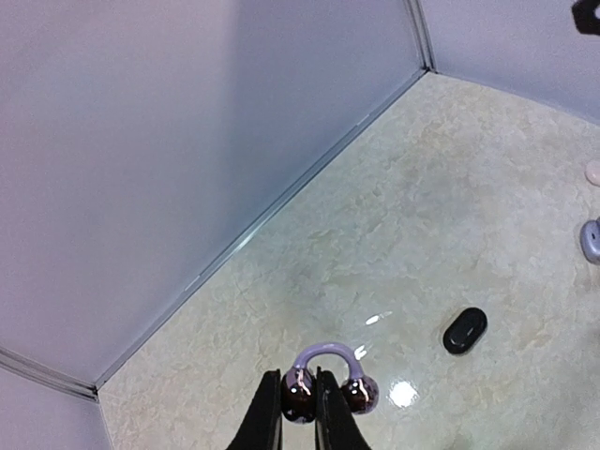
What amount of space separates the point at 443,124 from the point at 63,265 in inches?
30.07

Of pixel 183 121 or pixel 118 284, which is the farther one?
pixel 118 284

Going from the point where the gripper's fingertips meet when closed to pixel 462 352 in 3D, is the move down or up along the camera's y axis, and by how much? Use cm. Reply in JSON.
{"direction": "down", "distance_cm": 11.3}

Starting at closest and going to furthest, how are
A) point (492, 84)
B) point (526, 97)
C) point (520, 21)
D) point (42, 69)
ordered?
point (42, 69) → point (520, 21) → point (526, 97) → point (492, 84)

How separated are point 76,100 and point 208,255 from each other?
1.260 ft

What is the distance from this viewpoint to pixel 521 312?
0.33 metres

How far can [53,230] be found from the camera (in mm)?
416

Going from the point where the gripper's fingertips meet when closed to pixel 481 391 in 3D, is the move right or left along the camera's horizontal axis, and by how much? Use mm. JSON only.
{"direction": "right", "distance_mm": 221}

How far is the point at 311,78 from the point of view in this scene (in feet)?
1.90

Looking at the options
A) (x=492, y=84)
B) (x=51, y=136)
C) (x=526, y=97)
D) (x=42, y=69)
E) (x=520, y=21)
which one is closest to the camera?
(x=42, y=69)

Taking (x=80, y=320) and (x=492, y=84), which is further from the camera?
(x=492, y=84)

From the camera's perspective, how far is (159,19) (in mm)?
378

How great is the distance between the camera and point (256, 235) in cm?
61.8

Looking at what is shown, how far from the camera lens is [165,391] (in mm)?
487

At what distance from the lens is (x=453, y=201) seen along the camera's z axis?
0.48 m

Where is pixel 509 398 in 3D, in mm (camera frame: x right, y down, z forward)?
(252, 212, 282)

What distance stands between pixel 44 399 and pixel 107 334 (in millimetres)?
216

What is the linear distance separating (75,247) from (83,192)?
0.10m

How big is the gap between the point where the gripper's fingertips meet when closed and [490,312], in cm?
37.0

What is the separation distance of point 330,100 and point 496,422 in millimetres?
624

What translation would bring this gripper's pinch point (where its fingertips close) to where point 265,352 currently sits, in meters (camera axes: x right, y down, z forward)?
(-0.049, 0.150, 0.368)

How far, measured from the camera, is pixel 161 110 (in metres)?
0.45

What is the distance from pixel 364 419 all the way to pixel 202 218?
0.43 meters

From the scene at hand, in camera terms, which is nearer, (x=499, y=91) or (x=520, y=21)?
(x=520, y=21)

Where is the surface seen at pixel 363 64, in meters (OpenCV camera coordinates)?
(0.143, -0.342, 0.633)

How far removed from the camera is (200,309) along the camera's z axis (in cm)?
56.8

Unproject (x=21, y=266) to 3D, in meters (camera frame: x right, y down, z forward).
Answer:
(-0.468, 0.078, 0.396)
